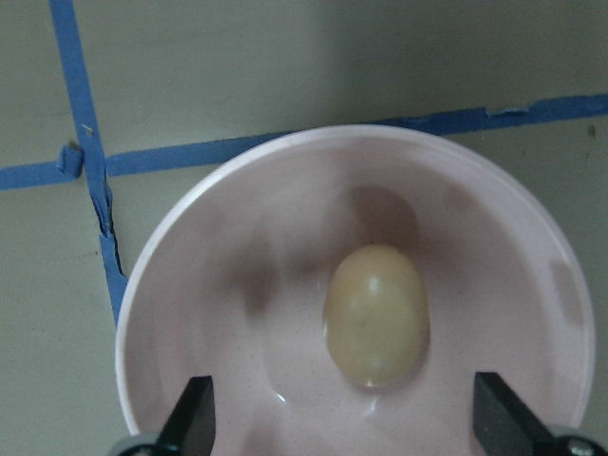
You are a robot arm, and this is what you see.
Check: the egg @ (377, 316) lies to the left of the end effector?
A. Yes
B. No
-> B. No
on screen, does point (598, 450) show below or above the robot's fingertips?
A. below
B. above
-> A. below
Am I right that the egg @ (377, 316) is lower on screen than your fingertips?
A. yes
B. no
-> B. no
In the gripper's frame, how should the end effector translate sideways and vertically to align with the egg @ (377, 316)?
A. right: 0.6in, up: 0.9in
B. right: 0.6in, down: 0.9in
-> A. right: 0.6in, up: 0.9in
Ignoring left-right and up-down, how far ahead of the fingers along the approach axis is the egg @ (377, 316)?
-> 0.4in
